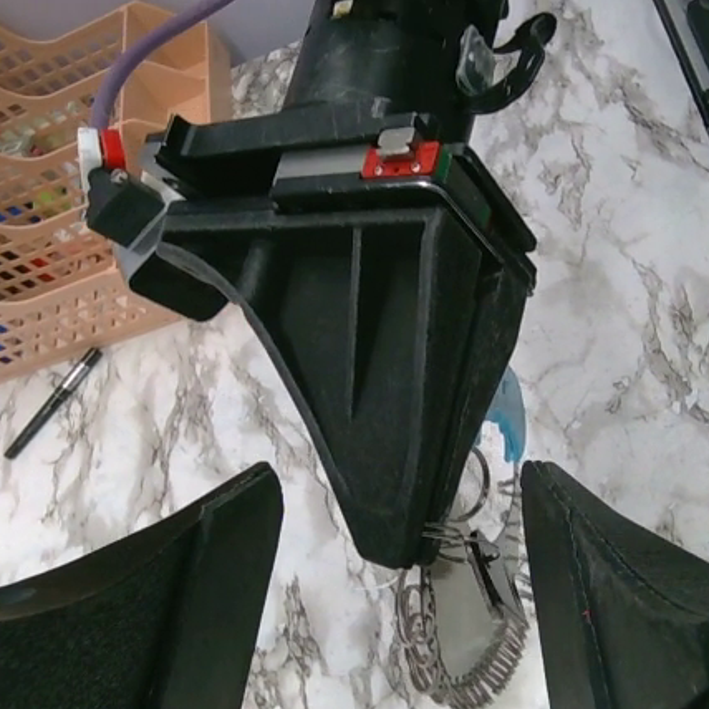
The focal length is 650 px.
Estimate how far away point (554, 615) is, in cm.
11.4
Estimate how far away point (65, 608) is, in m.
0.068
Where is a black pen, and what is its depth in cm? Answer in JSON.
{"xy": [88, 361], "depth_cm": 61.3}
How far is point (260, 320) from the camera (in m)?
0.174
